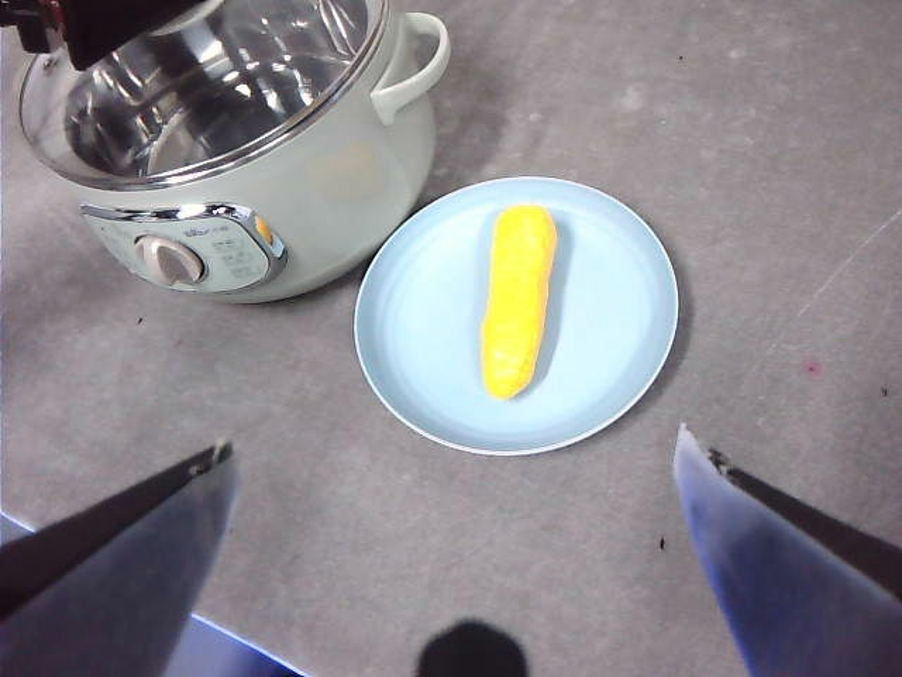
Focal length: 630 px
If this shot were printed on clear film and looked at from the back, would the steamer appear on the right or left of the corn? right
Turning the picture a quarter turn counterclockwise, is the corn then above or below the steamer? above
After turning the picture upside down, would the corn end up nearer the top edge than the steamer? yes
